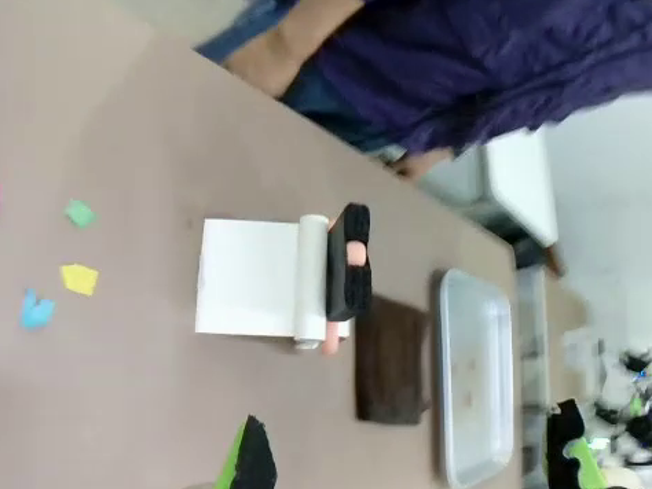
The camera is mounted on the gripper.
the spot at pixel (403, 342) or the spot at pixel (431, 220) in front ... The spot at pixel (403, 342)
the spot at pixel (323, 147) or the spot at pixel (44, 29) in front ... The spot at pixel (44, 29)
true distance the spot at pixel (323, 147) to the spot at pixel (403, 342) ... 28.3 cm
